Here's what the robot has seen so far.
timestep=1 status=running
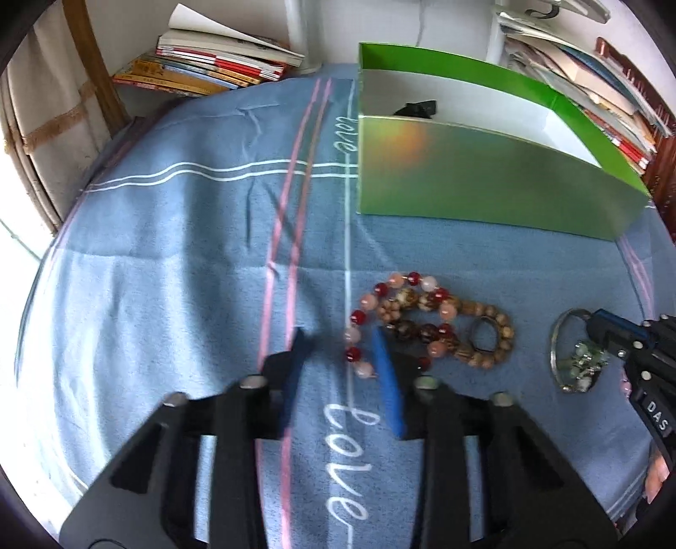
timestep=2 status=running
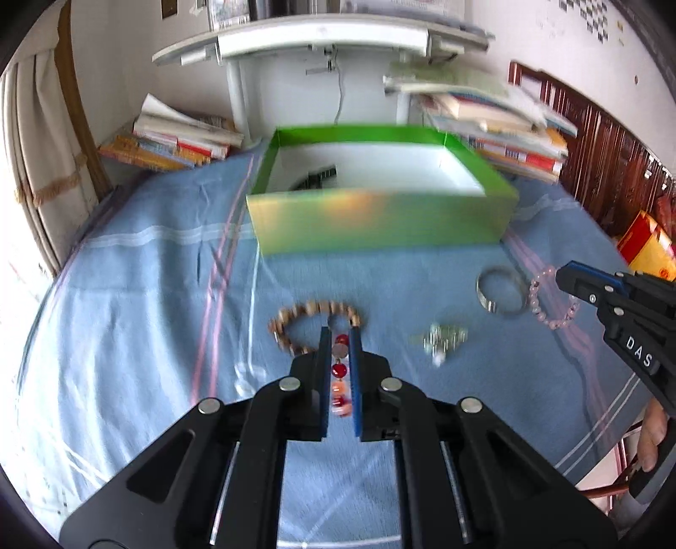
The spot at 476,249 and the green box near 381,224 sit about 124 millimeters from each other.
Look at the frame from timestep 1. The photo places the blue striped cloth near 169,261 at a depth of 155 millimeters.
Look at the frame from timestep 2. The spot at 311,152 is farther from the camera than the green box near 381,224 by 132 millimeters.
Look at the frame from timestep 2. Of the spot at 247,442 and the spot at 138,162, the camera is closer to the spot at 247,442.
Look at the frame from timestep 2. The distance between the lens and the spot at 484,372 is 174 millimeters.
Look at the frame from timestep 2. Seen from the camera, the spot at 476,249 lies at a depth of 267 millimeters.
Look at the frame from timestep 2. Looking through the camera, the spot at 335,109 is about 517 millimeters away.
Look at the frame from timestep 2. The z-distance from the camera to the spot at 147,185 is 397 millimeters.
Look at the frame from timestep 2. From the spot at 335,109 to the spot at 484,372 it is 578 millimeters.
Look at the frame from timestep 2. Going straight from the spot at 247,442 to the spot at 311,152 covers 388 millimeters.
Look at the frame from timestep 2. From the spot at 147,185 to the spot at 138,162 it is 56 millimeters.
